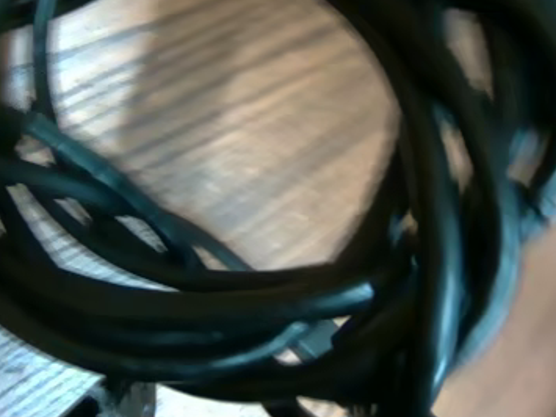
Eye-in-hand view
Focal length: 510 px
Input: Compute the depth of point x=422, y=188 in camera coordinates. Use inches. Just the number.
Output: 3.0
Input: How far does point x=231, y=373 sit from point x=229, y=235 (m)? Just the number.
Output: 0.087
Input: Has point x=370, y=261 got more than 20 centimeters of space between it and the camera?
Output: No.
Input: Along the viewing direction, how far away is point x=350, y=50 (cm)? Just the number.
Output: 17.2
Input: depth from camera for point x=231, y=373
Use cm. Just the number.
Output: 7.9
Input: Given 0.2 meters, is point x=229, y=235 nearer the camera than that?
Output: Yes.
